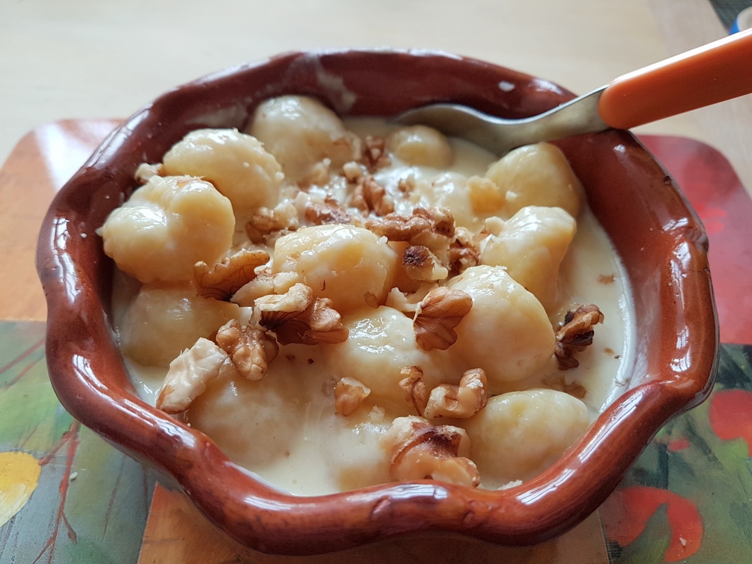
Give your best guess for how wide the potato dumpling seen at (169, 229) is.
Approximately 3.5 centimetres.
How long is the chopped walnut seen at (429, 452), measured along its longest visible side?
Approximately 2.2 centimetres.
